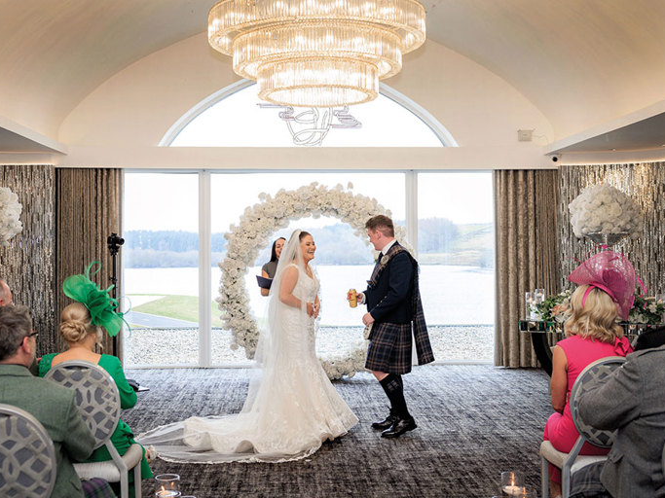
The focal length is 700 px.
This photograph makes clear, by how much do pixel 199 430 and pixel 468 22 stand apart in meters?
5.44

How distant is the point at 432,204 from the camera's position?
9.06 metres

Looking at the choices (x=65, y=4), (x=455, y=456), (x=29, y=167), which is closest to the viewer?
(x=455, y=456)

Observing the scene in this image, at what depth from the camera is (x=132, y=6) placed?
715 centimetres

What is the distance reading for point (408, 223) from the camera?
9.02 meters

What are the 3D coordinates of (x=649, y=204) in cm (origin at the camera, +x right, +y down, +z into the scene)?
(363, -51, 797)

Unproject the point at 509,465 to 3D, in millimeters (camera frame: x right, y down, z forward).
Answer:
(1186, 1450, 4665)

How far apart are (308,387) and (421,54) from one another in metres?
5.42

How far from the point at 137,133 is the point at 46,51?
1909 mm

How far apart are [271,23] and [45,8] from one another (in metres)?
2.67

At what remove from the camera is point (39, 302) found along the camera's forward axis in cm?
825

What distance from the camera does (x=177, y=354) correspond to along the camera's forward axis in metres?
8.82

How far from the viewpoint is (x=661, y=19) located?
565 cm

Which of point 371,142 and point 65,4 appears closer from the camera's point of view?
point 65,4

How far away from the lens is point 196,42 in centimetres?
889

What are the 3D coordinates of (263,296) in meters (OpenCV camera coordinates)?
(-0.72, 0.50, 7.32)

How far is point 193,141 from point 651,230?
566 centimetres

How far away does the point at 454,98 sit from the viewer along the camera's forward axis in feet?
29.7

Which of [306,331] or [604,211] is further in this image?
[604,211]

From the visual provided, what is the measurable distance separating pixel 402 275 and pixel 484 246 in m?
4.02

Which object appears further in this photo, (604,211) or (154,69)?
(154,69)

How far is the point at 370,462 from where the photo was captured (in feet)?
15.6

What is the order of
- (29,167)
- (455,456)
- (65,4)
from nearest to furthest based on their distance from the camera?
1. (455,456)
2. (65,4)
3. (29,167)
